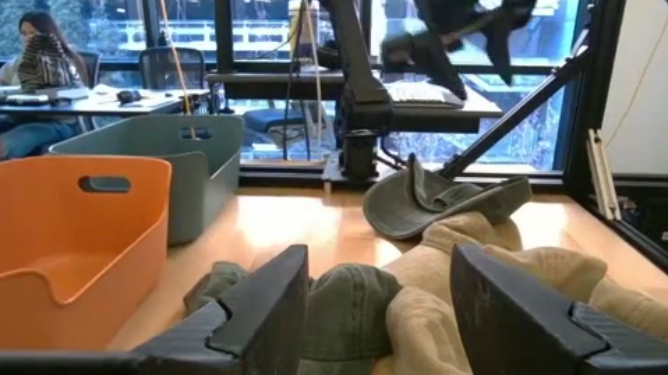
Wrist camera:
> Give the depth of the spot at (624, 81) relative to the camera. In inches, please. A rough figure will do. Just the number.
102
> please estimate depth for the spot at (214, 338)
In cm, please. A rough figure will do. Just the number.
6
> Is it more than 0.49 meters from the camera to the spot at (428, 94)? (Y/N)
Y
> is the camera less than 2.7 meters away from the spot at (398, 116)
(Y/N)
Y
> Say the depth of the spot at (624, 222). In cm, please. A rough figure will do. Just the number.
62
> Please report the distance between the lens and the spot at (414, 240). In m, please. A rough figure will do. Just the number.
0.58
